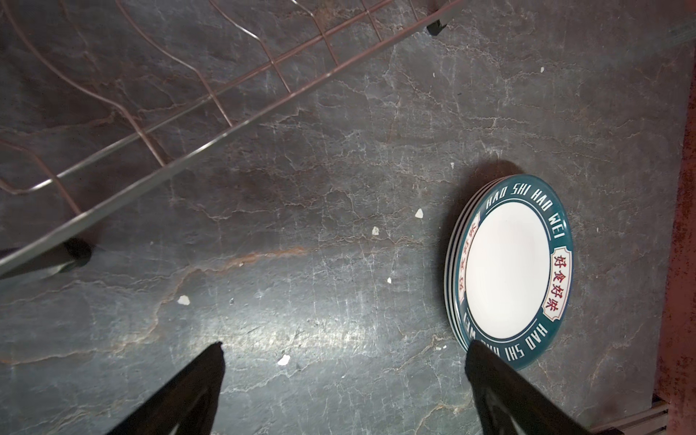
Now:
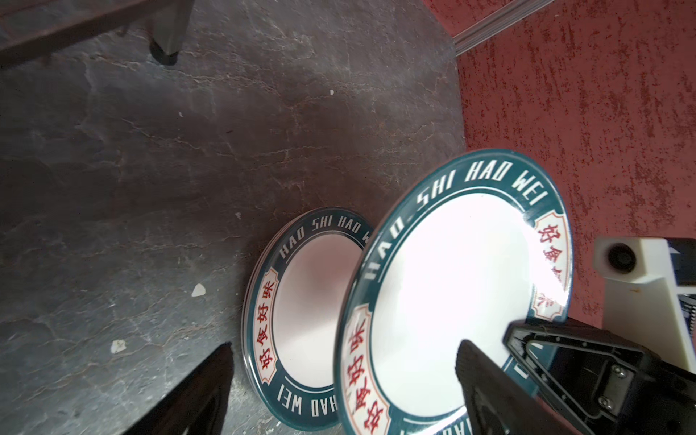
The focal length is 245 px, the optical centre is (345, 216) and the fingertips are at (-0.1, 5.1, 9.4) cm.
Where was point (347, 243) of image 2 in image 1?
[533, 218]
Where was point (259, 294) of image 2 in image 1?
[468, 230]
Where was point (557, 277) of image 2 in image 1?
out of view
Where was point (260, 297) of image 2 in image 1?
[468, 234]
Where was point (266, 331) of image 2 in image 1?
[464, 263]
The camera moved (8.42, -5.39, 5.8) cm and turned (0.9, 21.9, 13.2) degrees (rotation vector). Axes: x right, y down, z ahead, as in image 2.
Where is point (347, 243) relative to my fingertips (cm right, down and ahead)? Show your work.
Match in image 1: (533, 218)
Lens distortion: small
Without the rotation = (533, 218) rotated by (-0.9, -21.9, -13.2) degrees = (411, 195)
Parallax in x = 411 − 347 = 64 px
Pixels from centre = 411 − 345 = 66 px
Depth = (focal length × move right − pixels from centre × move ahead) / parallax = (245 × 8.42 − 66 × 5.8) / 64 = (2062.9 − 382.8) / 64 = 1680.1 / 64 = 26.3 cm
Right of the camera ≈ 0.2 cm
Down from the camera ≈ 2.7 cm
Offset = (right, down, depth) − fingertips = (0.2, 2.7, 26.3) − (-0.1, 5.1, 9.4) = (0.3, -2.4, 16.9) cm
Between the fingers? no
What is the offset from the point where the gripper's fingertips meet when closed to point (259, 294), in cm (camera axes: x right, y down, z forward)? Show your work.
Match in image 1: (468, 230)
Lens distortion: small
Without the rotation = (468, 230) rotated by (-0.9, -21.9, -13.2) degrees = (366, 217)
Parallax in x = 366 − 259 = 107 px
Pixels from centre = 366 − 345 = 21 px
Depth = (focal length × move right − pixels from centre × move ahead) / parallax = (245 × 8.42 − 21 × 5.8) / 107 = (2062.9 − 121.8) / 107 = 1941.1 / 107 = 18.1 cm
Right of the camera ≈ -6.4 cm
Down from the camera ≈ 5.4 cm
Offset = (right, down, depth) − fingertips = (-6.4, 5.4, 18.1) − (-0.1, 5.1, 9.4) = (-6.3, 0.3, 8.7) cm
Between the fingers? no
